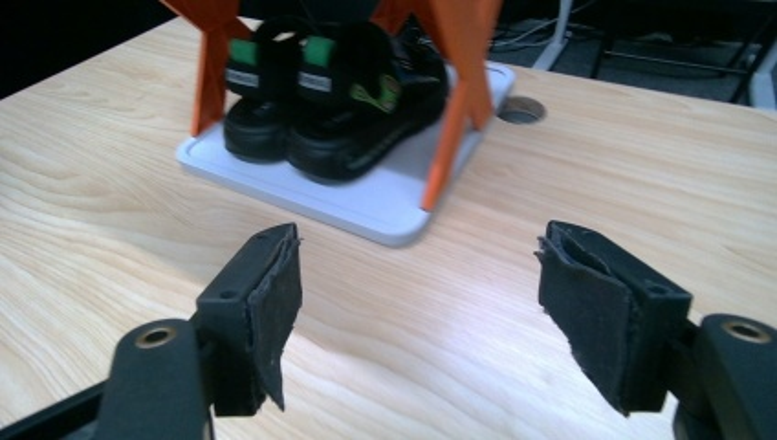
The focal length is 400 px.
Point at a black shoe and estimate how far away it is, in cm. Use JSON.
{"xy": [376, 77], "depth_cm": 30.6}
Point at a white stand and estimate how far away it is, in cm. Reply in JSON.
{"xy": [371, 206], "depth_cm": 29.4}
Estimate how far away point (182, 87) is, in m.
0.462
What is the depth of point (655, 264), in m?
0.257
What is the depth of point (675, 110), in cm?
36.9
